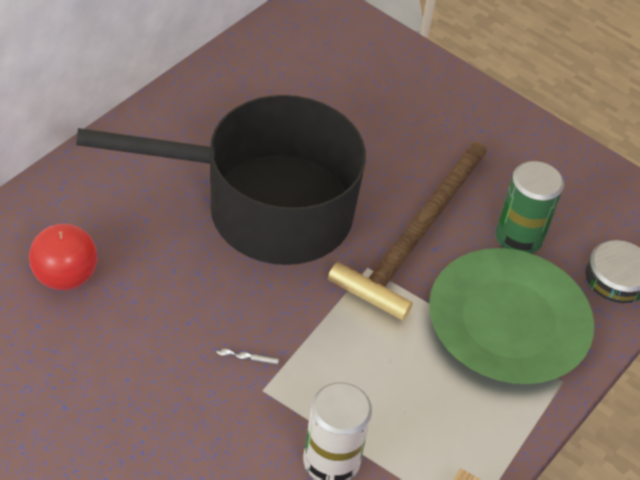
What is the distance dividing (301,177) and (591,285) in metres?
0.416

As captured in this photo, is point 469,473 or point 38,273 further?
point 38,273

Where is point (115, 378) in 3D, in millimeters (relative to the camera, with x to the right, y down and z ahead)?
(-244, 165, 1476)

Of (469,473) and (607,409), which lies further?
(607,409)

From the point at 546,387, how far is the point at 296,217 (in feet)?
1.223

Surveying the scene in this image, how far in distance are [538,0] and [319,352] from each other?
179.6 cm

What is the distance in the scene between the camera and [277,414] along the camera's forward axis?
146.4 cm

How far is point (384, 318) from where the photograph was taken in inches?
61.66

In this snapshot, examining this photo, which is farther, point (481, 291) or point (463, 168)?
point (463, 168)

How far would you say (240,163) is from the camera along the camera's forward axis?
1.705 metres

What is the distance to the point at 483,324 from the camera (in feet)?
5.149

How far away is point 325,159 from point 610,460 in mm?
919

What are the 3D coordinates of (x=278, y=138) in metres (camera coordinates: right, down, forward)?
(-0.057, -0.140, 1.698)

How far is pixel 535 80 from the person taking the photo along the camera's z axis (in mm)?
2885

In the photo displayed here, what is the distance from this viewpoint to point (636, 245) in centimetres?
168.3

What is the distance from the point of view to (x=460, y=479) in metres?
1.377

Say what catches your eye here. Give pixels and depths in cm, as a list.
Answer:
- hammer [407, 242]: 161.6 cm
- pot [274, 171]: 170.3 cm

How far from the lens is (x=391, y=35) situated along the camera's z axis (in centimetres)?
190.9
